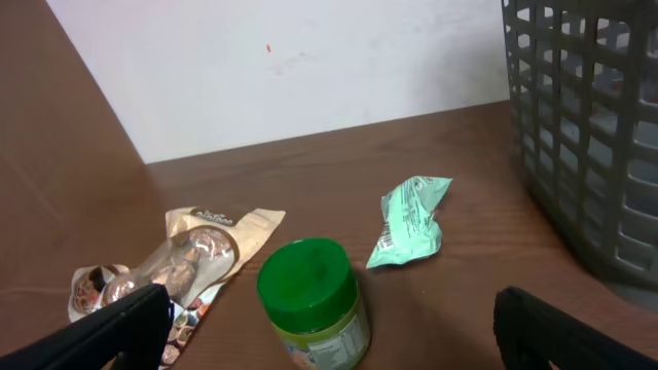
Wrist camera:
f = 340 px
Question: Locate the green-lidded jar relative to the gripper fingertips. Express the answer as x, y, z in centimetres on the camera axes x right, y down, z forward.
Answer: [-1.2, 3.5, 11.7]

Question: If the gripper's fingertips are the origin and the axes are the camera's (x right, y down, z forward), what are the mint packet's coordinates in centimetres?
Answer: [7.0, 1.4, 19.7]

